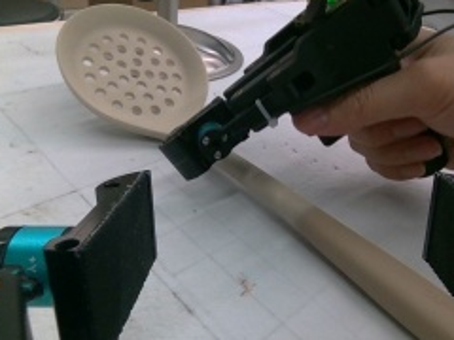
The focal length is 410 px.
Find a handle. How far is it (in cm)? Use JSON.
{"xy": [420, 306], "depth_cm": 16.5}
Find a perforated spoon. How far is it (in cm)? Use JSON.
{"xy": [129, 61], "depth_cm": 28.7}
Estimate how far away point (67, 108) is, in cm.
28.5
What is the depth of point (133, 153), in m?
0.25
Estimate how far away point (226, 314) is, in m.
0.17
